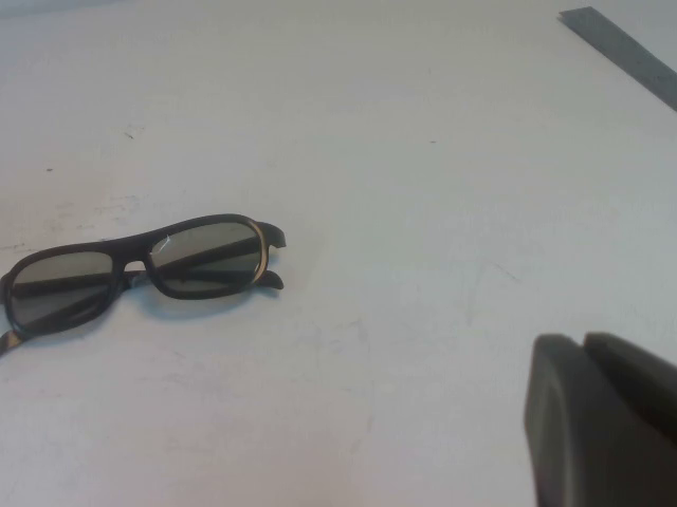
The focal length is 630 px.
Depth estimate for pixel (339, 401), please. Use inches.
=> 10.7 in
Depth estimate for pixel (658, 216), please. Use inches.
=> 13.2 in
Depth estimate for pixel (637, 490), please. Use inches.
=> 2.6 in
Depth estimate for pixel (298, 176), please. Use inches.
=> 15.9 in
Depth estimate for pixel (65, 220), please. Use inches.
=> 15.7 in
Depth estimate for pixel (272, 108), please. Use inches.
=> 18.8 in
